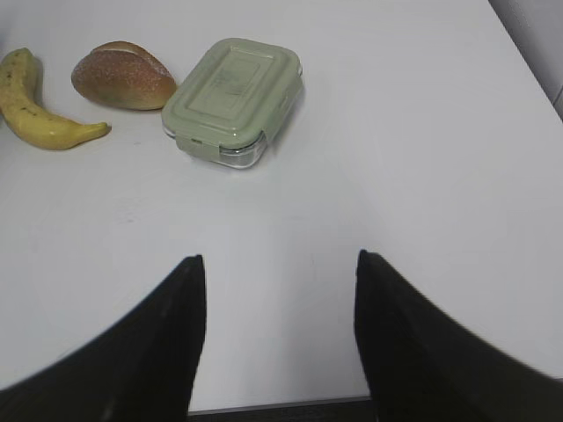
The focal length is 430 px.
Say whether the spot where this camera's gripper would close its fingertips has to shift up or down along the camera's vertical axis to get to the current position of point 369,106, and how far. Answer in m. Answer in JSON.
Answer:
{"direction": "up", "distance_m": 0.122}

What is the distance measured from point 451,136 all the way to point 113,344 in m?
0.42

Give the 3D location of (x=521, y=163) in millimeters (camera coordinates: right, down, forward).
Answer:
(226, -30, 414)

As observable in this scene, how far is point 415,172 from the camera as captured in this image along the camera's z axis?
417 mm

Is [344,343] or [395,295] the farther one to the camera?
[344,343]

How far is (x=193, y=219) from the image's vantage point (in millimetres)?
404

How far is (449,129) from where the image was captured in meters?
0.45

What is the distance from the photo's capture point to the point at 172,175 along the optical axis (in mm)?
436

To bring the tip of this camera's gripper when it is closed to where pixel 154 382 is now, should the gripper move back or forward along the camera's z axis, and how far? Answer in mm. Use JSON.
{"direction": "back", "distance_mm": 44}

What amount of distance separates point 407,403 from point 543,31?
542mm

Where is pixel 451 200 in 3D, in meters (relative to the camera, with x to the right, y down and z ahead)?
(0.153, 0.005, 0.396)

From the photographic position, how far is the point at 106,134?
47.6 centimetres

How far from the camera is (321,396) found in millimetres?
309

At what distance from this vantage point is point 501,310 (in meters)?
0.34

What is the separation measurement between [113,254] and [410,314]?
0.35 m

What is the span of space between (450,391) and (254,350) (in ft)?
0.94

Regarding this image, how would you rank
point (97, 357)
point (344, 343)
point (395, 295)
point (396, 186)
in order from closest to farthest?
point (97, 357) → point (395, 295) → point (344, 343) → point (396, 186)

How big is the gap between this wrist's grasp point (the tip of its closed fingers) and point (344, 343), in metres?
0.23

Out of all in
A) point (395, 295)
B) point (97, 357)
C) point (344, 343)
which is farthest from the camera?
point (344, 343)

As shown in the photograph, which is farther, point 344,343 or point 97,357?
point 344,343

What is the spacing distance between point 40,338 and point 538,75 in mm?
576

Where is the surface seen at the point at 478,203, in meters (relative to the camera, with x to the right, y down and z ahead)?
(0.176, 0.008, 0.392)

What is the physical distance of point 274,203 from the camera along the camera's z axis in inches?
16.06

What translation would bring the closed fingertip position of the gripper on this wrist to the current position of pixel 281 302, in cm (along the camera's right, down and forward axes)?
(-0.1, 6.2, 23.0)

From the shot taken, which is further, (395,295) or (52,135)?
(52,135)

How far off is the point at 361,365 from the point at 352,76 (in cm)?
32.3

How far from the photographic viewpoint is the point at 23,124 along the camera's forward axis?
44.5cm
